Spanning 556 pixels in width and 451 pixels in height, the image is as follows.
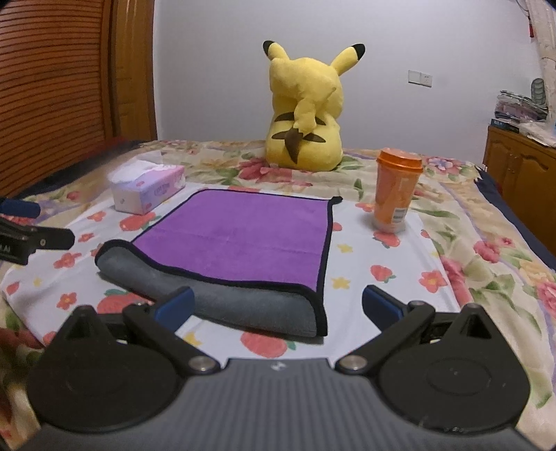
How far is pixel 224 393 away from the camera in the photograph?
0.148 ft

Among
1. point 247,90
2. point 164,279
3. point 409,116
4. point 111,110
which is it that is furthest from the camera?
point 247,90

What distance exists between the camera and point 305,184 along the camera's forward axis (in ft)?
2.17

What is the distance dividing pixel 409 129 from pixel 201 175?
1.44 meters

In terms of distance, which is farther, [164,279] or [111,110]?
[111,110]

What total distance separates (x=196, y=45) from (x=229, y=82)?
1.407 feet

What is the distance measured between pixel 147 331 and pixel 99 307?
257 mm

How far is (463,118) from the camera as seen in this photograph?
4.352ft

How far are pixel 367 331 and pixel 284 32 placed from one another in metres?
1.79

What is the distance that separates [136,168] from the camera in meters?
0.48

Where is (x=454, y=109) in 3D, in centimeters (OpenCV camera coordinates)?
(118.4, -81.7, 131.9)

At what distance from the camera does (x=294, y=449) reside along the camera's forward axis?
1.23 inches

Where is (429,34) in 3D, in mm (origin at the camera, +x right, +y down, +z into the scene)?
(981, -1285, 1108)

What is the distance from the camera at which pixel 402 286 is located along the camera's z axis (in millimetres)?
302

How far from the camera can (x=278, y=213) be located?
1.511 feet

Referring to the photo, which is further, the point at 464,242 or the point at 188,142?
the point at 188,142

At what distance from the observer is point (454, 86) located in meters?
1.24

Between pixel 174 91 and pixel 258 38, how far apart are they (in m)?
0.77

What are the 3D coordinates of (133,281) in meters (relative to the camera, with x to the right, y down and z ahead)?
(-0.180, 0.065, 0.272)

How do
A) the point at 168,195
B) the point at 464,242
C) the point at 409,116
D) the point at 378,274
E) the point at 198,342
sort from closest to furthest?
1. the point at 198,342
2. the point at 378,274
3. the point at 464,242
4. the point at 168,195
5. the point at 409,116

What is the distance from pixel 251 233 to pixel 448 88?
173.9cm

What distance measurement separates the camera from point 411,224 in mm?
448
